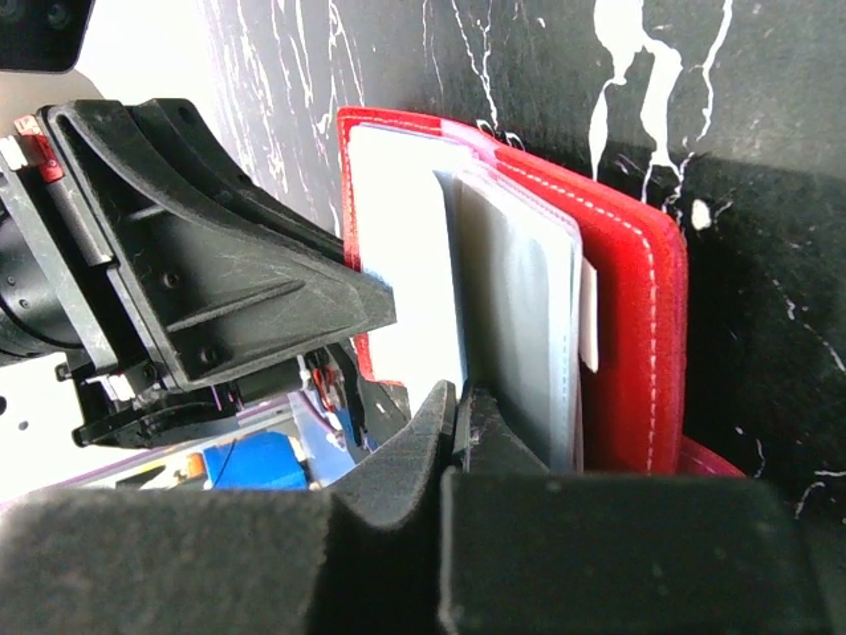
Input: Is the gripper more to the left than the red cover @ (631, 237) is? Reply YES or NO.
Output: YES
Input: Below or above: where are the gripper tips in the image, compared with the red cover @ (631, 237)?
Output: below
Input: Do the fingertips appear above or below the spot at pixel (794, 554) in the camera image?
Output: above
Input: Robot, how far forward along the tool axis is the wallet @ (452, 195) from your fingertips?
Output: about 0.032 metres
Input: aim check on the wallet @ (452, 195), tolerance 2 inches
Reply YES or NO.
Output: YES
